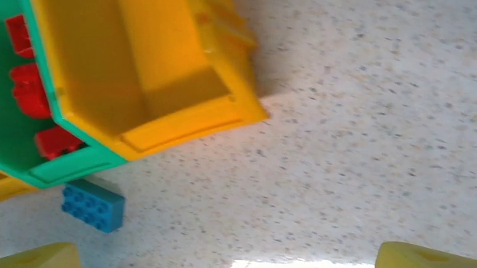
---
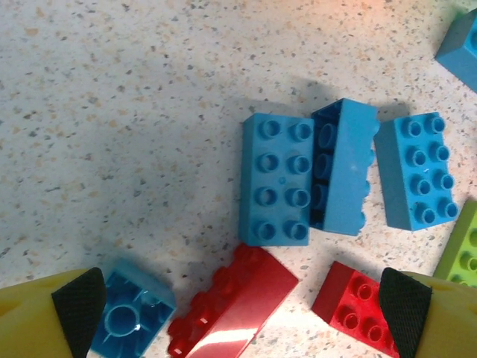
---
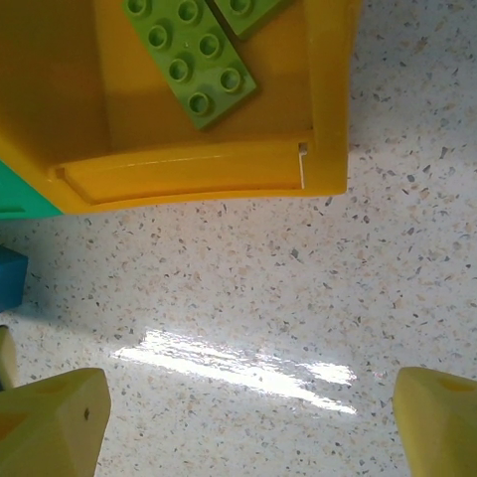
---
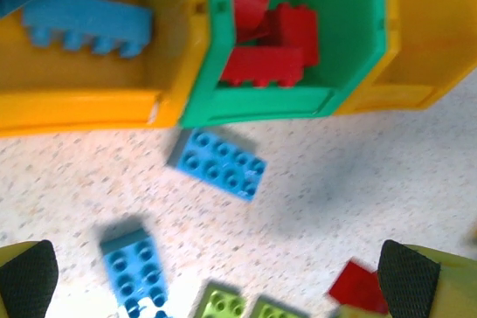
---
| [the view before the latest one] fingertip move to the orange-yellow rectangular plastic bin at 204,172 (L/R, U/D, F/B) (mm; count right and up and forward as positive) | [-16, +33, +68] |
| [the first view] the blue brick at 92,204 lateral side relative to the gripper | left |
